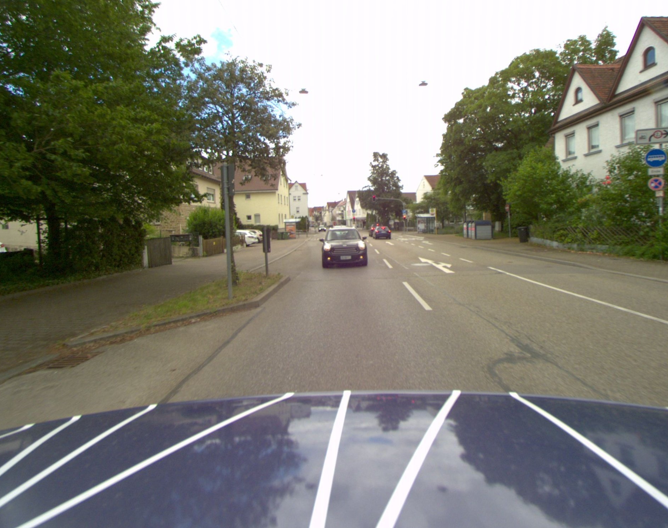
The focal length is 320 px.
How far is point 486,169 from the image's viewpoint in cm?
2865

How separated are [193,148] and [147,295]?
165 inches

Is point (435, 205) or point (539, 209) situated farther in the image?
point (435, 205)

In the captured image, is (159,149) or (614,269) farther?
(614,269)

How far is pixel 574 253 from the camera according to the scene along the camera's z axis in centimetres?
1407

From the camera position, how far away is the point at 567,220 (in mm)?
14982

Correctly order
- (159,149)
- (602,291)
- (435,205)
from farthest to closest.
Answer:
(435,205) → (602,291) → (159,149)

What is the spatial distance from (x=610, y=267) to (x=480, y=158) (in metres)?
23.0

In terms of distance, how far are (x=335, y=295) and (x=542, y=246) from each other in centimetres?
1546

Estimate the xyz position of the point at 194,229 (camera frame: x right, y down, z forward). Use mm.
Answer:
(-9229, -2362, 21808)

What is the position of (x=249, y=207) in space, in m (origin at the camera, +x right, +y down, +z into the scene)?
(-12.06, -8.23, 46.39)

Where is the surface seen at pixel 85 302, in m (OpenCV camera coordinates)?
(-5.81, 0.85, 8.00)

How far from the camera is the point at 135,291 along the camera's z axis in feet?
30.1

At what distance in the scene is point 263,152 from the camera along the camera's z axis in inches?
330

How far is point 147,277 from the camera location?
11.5 metres

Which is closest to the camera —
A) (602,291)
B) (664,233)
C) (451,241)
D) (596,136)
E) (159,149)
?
(159,149)

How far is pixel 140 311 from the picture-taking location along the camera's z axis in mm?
7089

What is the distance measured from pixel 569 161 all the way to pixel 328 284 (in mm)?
17339

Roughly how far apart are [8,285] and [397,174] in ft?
222

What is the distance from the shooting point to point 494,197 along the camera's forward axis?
2994cm

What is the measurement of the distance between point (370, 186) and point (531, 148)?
166 ft

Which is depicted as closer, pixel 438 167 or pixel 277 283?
pixel 277 283

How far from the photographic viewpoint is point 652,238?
33.7 ft
